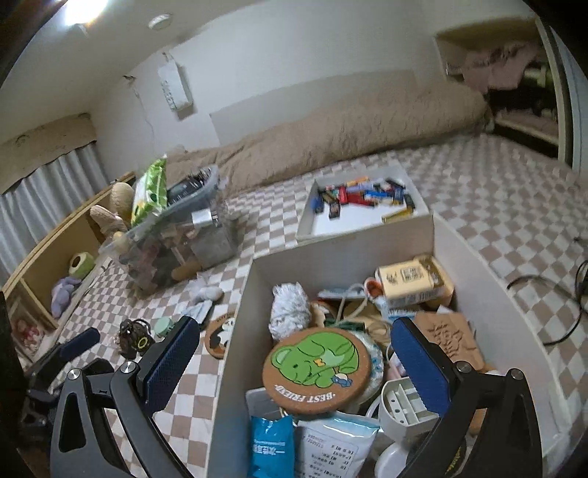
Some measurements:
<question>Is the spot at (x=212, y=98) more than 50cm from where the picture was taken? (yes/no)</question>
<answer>Yes.</answer>
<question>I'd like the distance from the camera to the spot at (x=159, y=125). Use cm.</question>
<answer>98.8</answer>
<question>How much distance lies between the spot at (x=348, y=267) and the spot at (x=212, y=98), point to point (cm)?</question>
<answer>117.0</answer>
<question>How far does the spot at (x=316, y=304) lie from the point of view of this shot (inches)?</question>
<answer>12.4</answer>
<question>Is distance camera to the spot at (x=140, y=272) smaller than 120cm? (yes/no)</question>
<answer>Yes.</answer>
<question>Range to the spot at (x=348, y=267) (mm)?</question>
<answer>311</answer>
